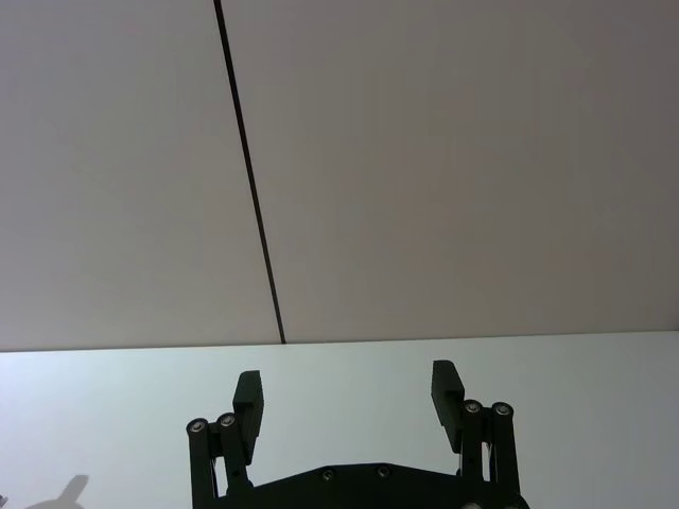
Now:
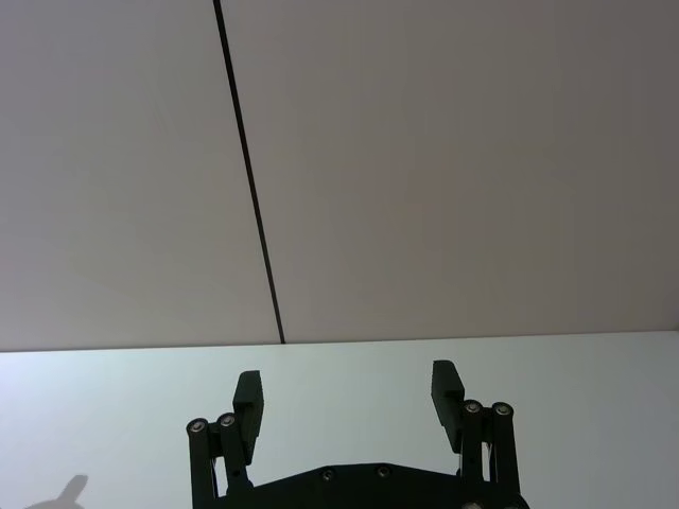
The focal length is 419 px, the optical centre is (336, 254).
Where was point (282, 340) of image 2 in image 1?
[283, 340]
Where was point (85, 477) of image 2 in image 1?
[86, 477]
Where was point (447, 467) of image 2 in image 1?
[447, 467]
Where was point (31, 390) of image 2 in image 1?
[31, 390]
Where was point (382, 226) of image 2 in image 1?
[383, 224]
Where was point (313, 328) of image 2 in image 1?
[314, 327]
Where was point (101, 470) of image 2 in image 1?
[101, 470]
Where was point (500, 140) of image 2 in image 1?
[502, 137]
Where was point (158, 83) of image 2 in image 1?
[158, 81]
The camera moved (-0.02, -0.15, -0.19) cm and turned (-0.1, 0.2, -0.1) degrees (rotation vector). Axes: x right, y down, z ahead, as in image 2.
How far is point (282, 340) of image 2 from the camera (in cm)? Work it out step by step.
Same point in image 1: (283, 340)
Lens distortion: small
With the camera's turn undone = (283, 340) rotated by (0.1, -0.2, 0.1) degrees = (281, 339)
Disparity in x = 281 − 282 = -1 px, too small to triangulate
Depth ≈ 44.1 cm
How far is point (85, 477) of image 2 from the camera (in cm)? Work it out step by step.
Same point in image 1: (86, 477)
Lens distortion: small
With the camera's turn undone = (86, 477) rotated by (0.1, -0.2, 0.1) degrees = (84, 476)
Disparity in x = 84 − 85 = -1 px, too small to triangulate
Depth ≈ 34.6 cm
